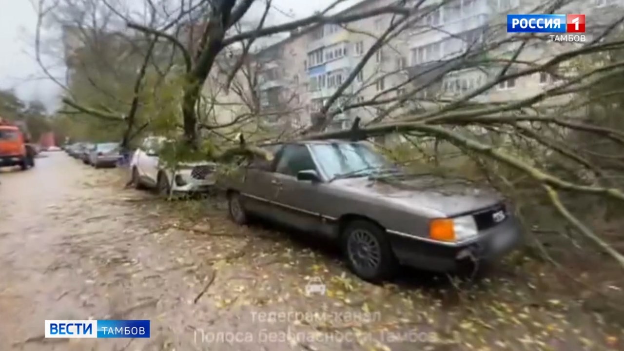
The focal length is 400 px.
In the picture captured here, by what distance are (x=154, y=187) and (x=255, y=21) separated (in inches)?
196

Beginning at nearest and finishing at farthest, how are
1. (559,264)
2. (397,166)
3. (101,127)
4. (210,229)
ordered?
(559,264) → (397,166) → (210,229) → (101,127)

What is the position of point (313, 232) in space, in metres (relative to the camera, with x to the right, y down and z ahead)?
(0.02, 0.71, 4.92)

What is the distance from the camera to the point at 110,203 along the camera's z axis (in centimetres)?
928

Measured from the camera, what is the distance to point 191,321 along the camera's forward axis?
3.46 metres

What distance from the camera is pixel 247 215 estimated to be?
643cm

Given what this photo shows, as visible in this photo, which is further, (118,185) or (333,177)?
(118,185)

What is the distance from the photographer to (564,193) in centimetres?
449

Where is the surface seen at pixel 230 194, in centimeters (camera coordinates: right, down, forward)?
(-140, 33, 685)

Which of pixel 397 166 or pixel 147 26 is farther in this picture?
pixel 147 26

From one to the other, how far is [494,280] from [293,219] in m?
2.46

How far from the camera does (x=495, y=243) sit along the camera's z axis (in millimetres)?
3842

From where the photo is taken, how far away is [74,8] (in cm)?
952

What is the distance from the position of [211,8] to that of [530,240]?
6146mm

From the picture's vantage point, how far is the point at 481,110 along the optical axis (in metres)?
5.68

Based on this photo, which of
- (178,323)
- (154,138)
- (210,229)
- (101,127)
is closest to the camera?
(178,323)

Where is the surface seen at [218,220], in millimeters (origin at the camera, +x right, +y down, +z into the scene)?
(-1671, 794, 7094)

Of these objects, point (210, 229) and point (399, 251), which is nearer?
point (399, 251)

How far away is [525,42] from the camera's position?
6.15m

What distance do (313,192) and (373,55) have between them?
169 inches

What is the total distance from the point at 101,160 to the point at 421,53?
1870 cm

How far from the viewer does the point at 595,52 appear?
18.0ft

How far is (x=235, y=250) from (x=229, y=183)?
1.62 metres
